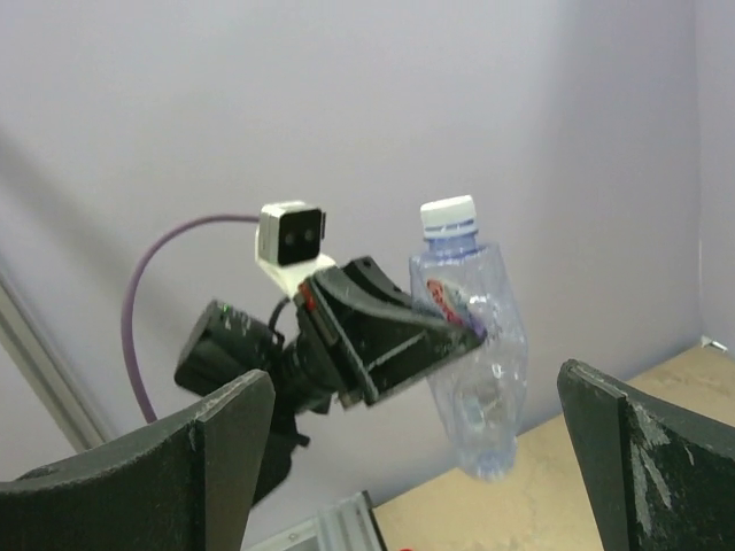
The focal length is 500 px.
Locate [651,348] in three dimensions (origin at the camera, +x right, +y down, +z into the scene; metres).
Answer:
(0.539, 0.138, 0.898)

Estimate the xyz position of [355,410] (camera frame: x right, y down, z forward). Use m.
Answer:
(-0.017, 0.209, 0.776)

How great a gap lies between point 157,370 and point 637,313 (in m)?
0.795

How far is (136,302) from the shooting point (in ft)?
2.141

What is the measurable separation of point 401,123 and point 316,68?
126 millimetres

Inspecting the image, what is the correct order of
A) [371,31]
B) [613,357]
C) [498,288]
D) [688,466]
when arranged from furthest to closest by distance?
[613,357] → [371,31] → [498,288] → [688,466]

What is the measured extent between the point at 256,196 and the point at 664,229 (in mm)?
683

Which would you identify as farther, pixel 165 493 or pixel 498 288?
pixel 498 288

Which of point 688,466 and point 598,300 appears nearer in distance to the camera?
point 688,466

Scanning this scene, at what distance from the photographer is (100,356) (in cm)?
66.4

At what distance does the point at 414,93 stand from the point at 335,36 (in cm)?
11.9

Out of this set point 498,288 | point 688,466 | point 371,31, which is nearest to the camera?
point 688,466

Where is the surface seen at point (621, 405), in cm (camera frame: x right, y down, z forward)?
(5.2, 2.6, 9.6)

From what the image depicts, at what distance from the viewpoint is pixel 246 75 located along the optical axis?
600 millimetres

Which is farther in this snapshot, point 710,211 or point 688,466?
point 710,211

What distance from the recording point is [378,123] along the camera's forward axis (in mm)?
651

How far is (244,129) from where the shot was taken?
61.3cm

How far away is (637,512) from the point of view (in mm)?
92

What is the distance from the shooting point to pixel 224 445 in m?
0.116

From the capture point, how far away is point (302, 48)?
60.5 cm

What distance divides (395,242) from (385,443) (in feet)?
1.097

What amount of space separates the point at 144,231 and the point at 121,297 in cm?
9.1

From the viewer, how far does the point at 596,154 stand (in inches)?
29.53
